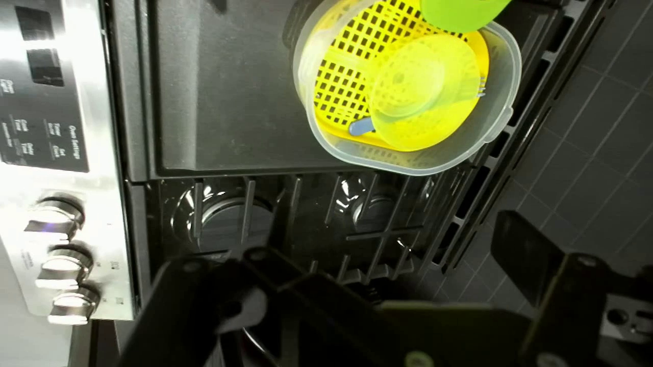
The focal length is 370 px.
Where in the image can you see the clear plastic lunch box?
(403, 166)

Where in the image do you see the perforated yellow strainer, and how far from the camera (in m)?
(353, 48), 0.368 m

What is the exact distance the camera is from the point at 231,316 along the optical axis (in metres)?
0.11

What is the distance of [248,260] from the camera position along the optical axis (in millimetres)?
111

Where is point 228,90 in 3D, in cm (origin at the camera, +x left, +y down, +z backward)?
(9.9, -9.4, -37.2)

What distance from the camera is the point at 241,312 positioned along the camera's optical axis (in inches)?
4.47

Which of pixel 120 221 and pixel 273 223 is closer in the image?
pixel 120 221

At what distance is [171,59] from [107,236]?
238 mm

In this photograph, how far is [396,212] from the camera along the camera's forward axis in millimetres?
605

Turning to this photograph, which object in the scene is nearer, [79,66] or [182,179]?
[79,66]

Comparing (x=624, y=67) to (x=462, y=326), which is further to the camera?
(x=624, y=67)

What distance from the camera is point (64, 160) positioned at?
38.3 centimetres

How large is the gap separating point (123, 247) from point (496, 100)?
18.80 inches

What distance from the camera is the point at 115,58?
330 mm

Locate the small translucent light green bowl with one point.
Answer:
[425,93]

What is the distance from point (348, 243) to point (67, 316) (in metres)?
0.39

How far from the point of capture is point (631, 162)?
44.5 cm

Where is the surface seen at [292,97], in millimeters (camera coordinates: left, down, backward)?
(38, -94, -400)

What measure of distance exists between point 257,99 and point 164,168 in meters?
0.12

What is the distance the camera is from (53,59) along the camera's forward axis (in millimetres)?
328
